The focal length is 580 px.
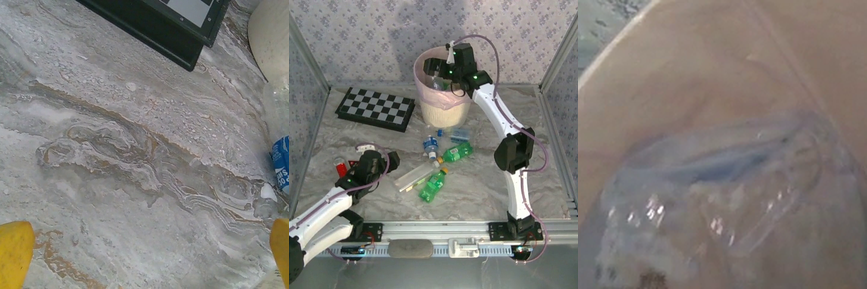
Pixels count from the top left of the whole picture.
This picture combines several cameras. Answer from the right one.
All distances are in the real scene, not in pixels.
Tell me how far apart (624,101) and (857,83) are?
0.290 ft

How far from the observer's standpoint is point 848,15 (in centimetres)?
18.5

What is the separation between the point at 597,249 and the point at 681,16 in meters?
0.071

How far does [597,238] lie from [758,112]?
2.61 inches

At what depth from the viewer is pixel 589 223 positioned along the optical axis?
16.7cm

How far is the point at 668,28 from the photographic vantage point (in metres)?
0.165

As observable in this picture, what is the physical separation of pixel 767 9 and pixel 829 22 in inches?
0.94

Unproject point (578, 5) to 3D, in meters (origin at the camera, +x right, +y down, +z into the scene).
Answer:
(-0.141, -0.138, 0.561)

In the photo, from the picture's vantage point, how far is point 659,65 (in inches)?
6.65

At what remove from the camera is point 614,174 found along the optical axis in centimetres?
17.0

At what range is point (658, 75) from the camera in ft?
0.557

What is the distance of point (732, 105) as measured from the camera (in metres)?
0.189

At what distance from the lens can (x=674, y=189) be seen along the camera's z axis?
17.7 centimetres

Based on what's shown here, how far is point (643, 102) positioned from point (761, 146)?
0.151 ft

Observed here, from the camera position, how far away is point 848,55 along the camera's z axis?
198 mm

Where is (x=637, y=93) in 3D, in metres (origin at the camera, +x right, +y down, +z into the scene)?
(-0.025, -0.015, 0.168)

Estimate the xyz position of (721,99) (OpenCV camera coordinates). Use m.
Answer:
(0.000, -0.015, 0.186)
